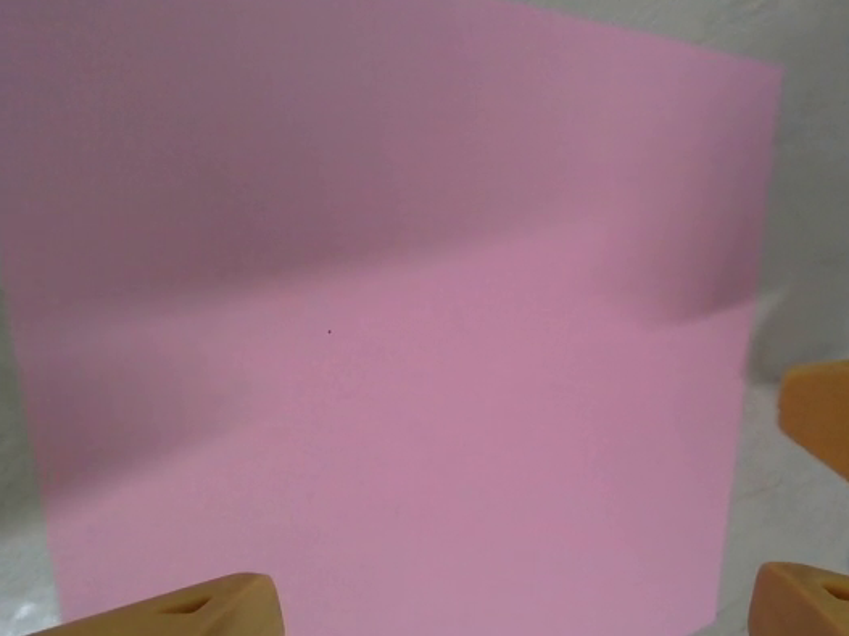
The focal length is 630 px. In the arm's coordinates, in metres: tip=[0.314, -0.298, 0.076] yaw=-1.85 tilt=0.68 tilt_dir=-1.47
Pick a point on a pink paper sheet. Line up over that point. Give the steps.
Pink paper sheet: at (379, 263)
Where the gripper would land: (355, 475)
Gap right in the image ~ 0.006 m
Gap up in the image ~ 0.047 m
Image right, in the arm's axes = (cos(yaw), sin(yaw)) = (cos(-1.85), sin(-1.85)) = (-0.276, -0.961)
Image up, in the arm's axes = (-sin(yaw), cos(yaw)) = (0.961, -0.276)
Move = gap right * image right + gap up * image up = 0.006 * (-0.276, -0.961) + 0.047 * (0.961, -0.276) = (0.044, -0.019) m
Goal = tip + move = (0.314, -0.298) + (0.044, -0.019) = (0.358, -0.317) m
Distance to move = sqrt(0.044**2 + (-0.019)**2) = 0.048 m
Lined up to begin with (within 0.02 m)? 0.048 >= 0.02, so no
